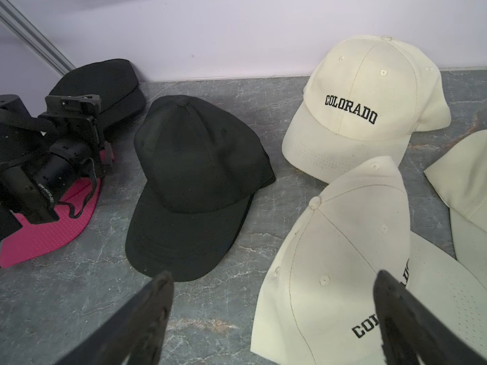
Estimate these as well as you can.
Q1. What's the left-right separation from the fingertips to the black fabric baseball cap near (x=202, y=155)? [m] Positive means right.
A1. -0.085

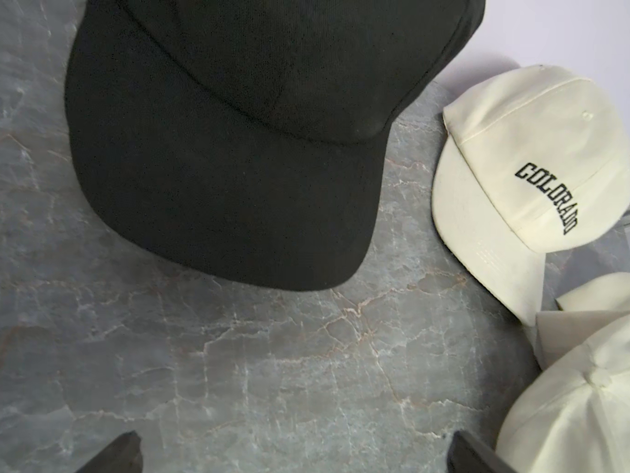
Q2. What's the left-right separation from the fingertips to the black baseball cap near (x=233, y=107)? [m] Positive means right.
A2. -0.030

